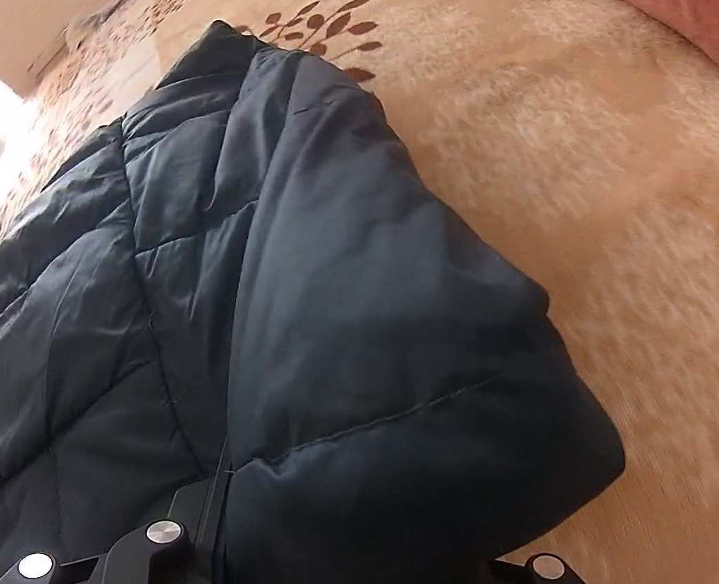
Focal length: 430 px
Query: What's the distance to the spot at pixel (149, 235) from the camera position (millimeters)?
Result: Approx. 180 mm.
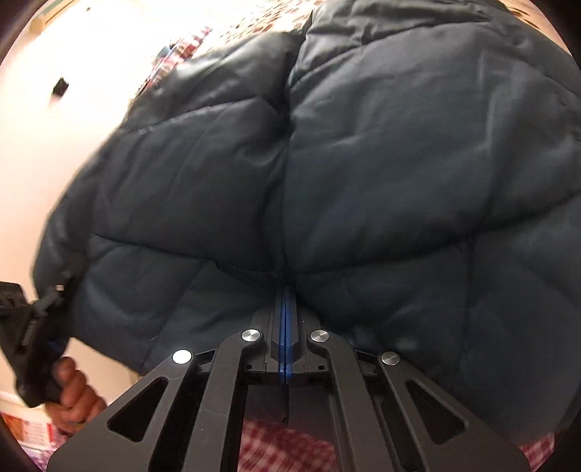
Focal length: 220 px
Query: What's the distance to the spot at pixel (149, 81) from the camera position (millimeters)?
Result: Approx. 1062 mm.
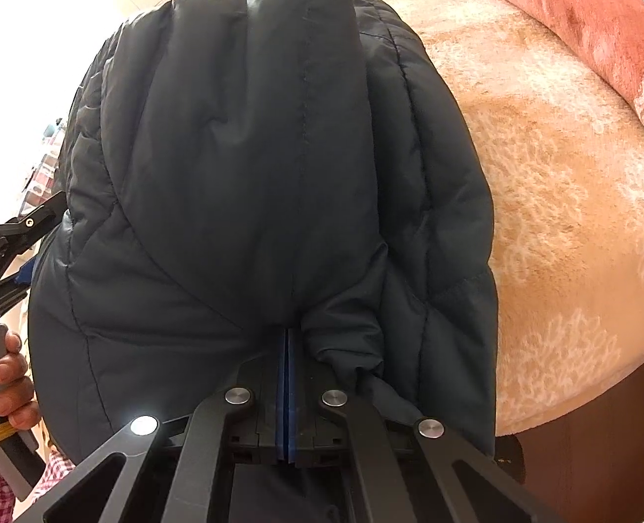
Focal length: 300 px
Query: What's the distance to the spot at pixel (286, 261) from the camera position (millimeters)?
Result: Approx. 105 mm.
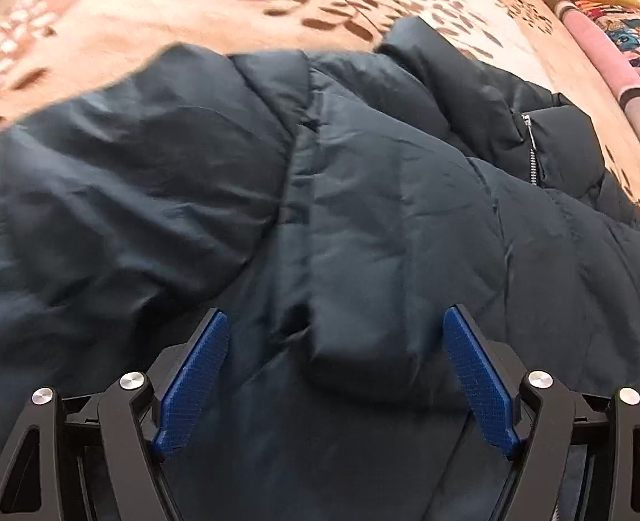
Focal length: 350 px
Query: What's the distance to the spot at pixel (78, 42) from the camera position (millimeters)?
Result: Approx. 186 mm.
